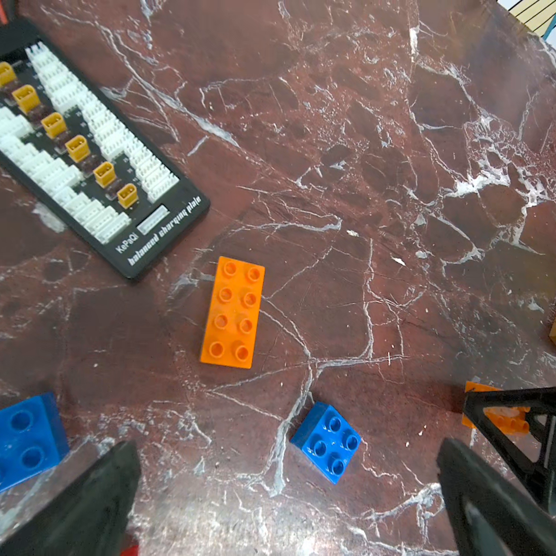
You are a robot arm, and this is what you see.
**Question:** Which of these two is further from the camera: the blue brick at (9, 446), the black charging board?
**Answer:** The black charging board.

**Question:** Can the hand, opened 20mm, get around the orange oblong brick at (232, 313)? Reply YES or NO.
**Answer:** NO.

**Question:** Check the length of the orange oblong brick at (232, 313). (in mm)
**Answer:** 63mm.

